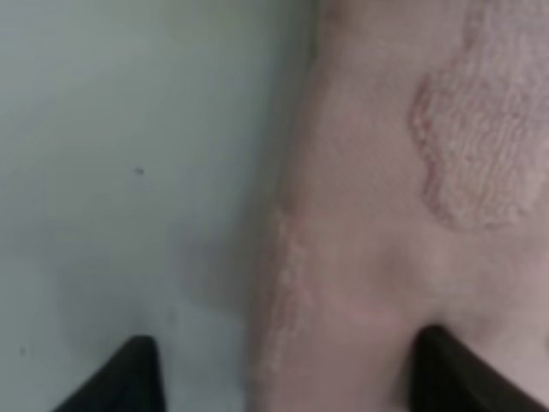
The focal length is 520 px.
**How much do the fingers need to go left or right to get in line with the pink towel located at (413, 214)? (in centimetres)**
right: 2.3 centimetres

